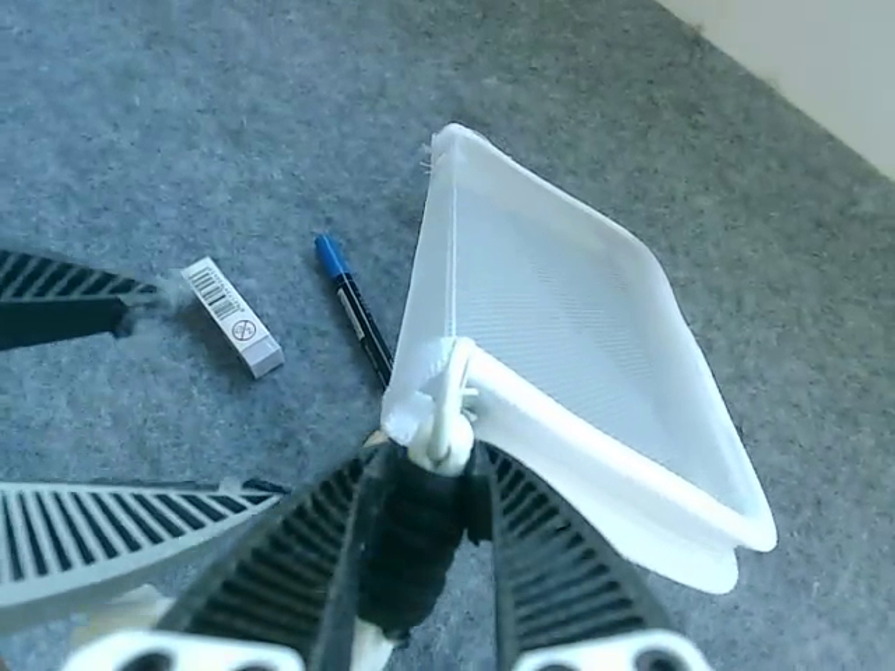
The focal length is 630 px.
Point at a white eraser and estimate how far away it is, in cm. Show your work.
Position in the image: (230, 318)
Edge pixels: (218, 326), (248, 304)
Size in pixels = sqrt((248 - 218)**2 + (326 - 304)**2) = 37 px
Real size ~ 1.6 cm
Depth = focal length * real size / size in pixels = 630 * 1.6 / 37 = 27.2 cm
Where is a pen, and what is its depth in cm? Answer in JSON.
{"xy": [350, 306], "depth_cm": 30.5}
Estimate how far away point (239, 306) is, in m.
0.296
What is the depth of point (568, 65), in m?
0.414
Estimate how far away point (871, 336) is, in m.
0.353
